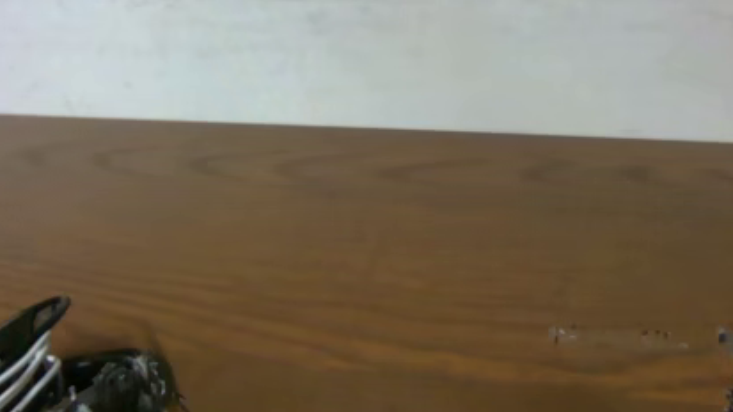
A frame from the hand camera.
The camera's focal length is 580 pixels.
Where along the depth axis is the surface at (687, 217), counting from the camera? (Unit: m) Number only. 0.439
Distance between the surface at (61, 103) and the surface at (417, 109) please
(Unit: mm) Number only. 438
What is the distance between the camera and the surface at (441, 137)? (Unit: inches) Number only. 23.9
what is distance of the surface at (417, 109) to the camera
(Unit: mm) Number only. 619
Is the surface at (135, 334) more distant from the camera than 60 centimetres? no
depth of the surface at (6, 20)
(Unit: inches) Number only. 27.4
